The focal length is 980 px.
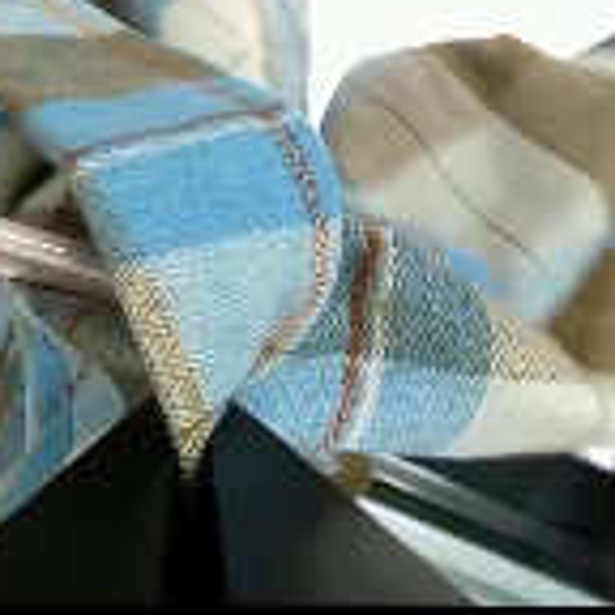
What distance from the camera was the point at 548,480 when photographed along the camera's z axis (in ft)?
1.590

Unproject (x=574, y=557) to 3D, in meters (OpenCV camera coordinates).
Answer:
(0.127, 0.120, 0.491)

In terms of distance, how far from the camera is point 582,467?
0.485 m

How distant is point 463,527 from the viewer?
48.6 centimetres

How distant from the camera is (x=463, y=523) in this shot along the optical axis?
0.486 m

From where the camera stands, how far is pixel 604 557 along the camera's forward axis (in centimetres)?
49.2

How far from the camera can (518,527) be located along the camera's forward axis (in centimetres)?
48.7

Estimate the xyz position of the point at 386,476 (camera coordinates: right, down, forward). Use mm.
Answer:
(37, 81, 480)

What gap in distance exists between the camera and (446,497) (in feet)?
1.586

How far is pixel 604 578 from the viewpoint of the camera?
49.4 cm

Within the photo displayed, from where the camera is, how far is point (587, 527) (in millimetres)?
489
